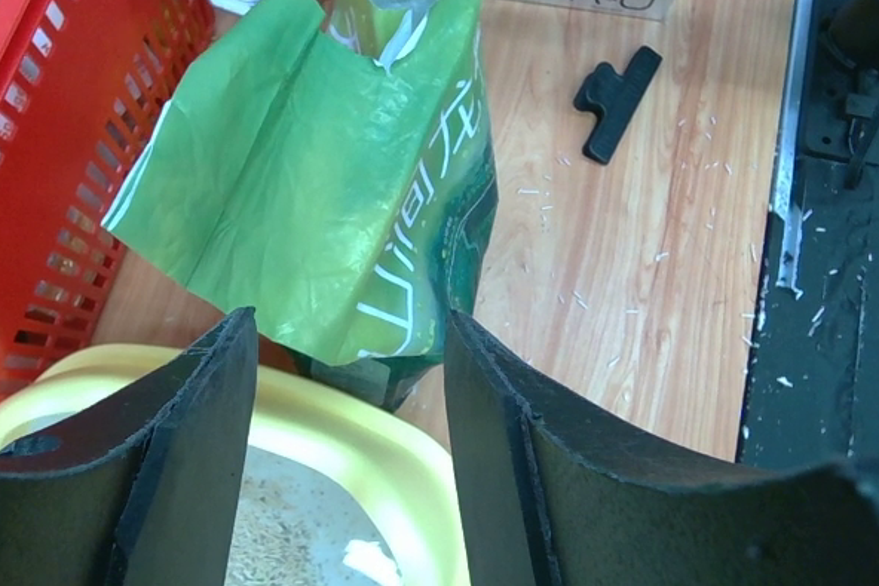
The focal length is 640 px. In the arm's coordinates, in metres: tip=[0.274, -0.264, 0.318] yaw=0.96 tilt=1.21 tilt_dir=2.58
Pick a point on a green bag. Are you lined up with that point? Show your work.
Green bag: at (305, 203)
Where the gripper would land if it went straight down: (407, 411)
Error right in the image ≈ -0.028 m
Error up in the image ≈ 0.063 m
Image right, in the arm's axes = (cos(yaw), sin(yaw)) = (cos(0.96), sin(0.96)) = (0.574, 0.819)
Image up, in the arm's axes = (-sin(yaw), cos(yaw)) = (-0.819, 0.574)
Move = error right · image right + error up · image up = -0.028 · (0.574, 0.819) + 0.063 · (-0.819, 0.574) = (-0.068, 0.013) m
Target = tip + move = (0.274, -0.264) + (-0.068, 0.013) = (0.206, -0.251) m
Length of the move = √((-0.068)² + 0.013²) = 0.069 m
Lined up (within 0.02 m)? 0.069 ≥ 0.02, so no
